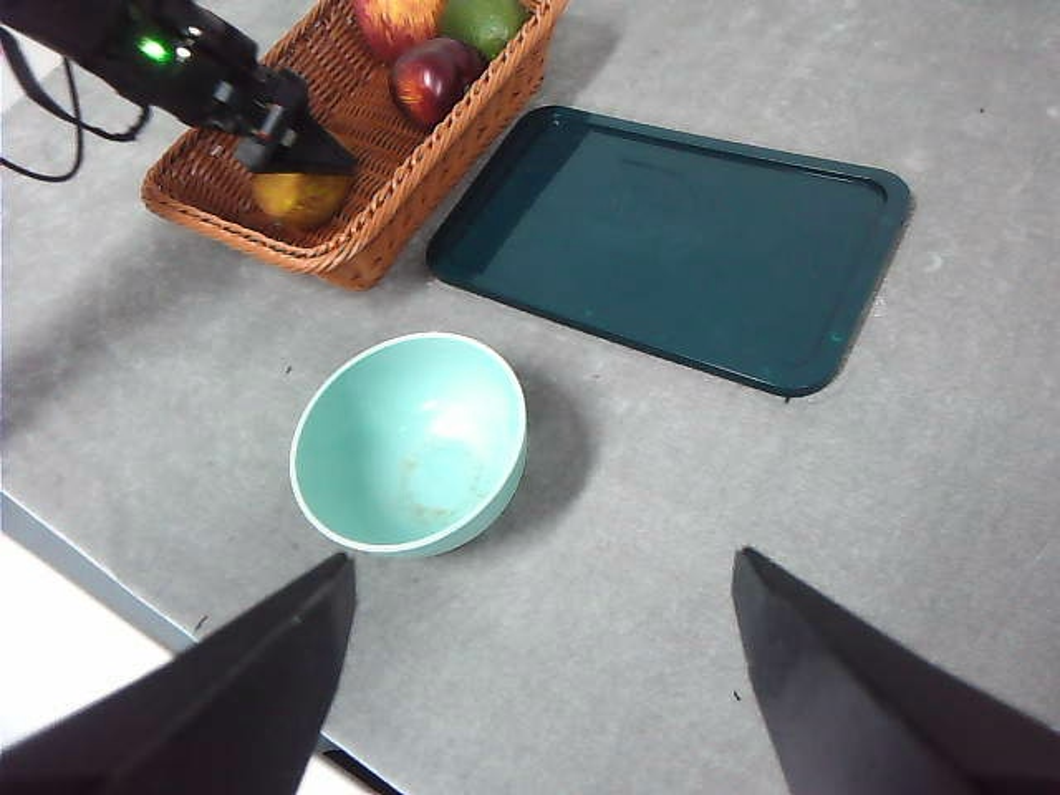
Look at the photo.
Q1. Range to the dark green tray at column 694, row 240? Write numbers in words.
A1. Forty-five centimetres

